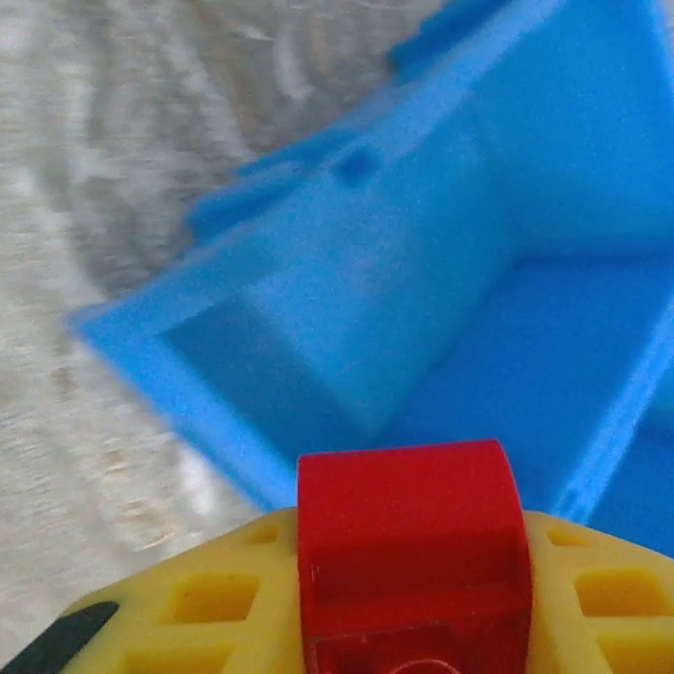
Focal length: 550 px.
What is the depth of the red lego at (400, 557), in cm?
6.9
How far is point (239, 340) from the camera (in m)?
0.23
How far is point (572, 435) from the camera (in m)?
0.21
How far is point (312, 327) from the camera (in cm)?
25.2
